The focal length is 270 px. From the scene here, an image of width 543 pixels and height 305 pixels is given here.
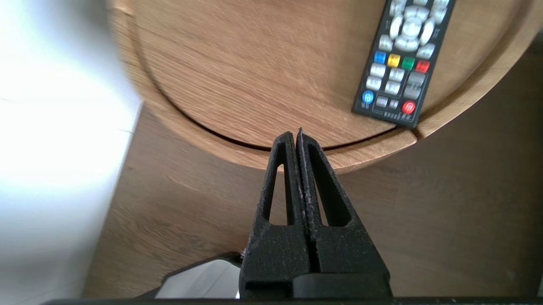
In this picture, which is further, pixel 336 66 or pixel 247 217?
pixel 247 217

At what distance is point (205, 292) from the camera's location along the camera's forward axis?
55.4 cm

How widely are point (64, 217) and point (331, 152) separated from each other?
0.84 meters

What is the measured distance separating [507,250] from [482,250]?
49 millimetres

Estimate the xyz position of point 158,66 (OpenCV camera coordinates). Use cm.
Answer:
(-12.9, -9.8, 30.6)

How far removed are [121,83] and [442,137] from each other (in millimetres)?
923

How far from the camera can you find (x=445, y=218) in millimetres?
686

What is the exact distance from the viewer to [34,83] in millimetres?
609

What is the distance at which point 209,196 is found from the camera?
0.82 meters

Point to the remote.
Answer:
(403, 59)

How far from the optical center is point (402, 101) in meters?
0.24

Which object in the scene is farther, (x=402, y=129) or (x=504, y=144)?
(x=504, y=144)

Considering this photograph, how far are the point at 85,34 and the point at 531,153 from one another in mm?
1137

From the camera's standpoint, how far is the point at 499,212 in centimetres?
65.3

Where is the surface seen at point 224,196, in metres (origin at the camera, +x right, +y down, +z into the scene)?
(-0.146, 0.131, 0.815)

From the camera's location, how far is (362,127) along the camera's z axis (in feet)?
0.82

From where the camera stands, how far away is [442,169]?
700 millimetres

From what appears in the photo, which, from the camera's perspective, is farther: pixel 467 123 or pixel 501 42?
pixel 467 123
